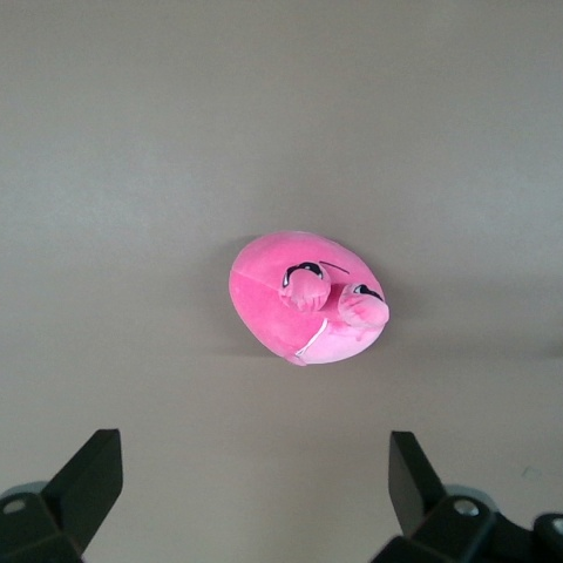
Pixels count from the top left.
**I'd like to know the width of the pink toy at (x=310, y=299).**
About 15.1 centimetres

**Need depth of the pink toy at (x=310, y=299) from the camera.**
About 42.4 centimetres

